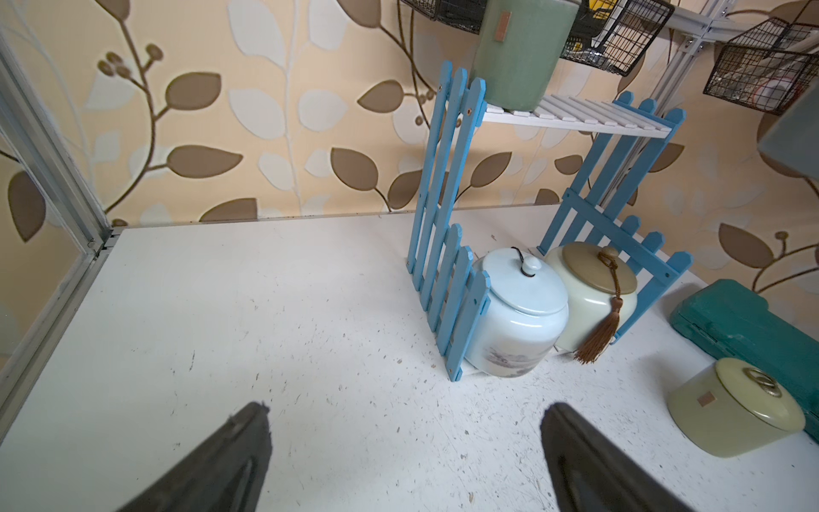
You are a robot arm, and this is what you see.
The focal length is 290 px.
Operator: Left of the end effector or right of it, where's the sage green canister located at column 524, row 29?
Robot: Right
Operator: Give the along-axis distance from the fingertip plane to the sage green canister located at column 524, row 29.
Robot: About 232 millimetres
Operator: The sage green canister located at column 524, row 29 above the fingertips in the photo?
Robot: Yes
